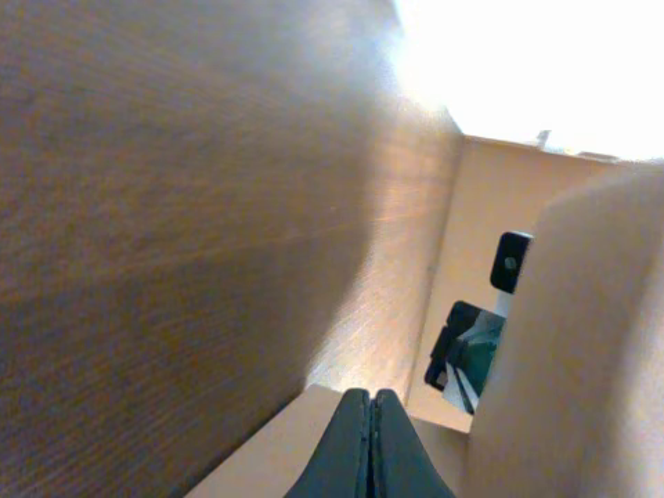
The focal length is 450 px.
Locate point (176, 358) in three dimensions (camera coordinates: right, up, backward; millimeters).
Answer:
(-51, -36, -154)

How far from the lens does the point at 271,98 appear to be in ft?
0.58

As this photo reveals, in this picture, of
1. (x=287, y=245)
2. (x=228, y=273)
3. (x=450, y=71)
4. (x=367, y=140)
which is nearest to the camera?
(x=228, y=273)

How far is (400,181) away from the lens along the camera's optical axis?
0.42 m

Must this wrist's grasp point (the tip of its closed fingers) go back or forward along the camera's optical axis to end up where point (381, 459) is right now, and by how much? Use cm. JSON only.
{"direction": "back", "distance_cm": 3.2}

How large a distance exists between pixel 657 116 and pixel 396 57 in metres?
0.33

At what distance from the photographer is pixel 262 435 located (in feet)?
0.74

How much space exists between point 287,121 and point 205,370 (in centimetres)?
10.4

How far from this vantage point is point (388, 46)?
0.30 metres

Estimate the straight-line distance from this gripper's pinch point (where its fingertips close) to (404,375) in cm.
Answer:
71.3

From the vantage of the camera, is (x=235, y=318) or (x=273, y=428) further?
(x=273, y=428)

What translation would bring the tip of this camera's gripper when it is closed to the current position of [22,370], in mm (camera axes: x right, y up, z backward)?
(-75, 8, -8)

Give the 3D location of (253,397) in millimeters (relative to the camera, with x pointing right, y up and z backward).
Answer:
(-36, -70, -215)

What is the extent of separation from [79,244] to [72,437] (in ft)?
0.17

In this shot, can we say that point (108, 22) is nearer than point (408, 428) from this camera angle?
No

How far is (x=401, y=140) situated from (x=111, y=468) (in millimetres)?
323

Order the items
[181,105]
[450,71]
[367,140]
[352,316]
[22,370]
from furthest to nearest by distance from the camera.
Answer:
1. [450,71]
2. [352,316]
3. [367,140]
4. [181,105]
5. [22,370]

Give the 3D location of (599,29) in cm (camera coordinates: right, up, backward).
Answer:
(17.8, 14.6, -28.1)

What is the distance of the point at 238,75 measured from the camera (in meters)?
0.15

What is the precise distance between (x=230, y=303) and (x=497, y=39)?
0.29 meters

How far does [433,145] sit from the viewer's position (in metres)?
0.56

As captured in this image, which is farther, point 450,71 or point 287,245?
point 450,71

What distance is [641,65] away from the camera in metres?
0.33

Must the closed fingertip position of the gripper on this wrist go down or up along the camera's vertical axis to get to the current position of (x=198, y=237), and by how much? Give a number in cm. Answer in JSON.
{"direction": "up", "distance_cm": 3.8}

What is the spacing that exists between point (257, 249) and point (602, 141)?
65.4cm

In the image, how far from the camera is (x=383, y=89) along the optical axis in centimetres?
30.9

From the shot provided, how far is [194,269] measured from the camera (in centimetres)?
15.2
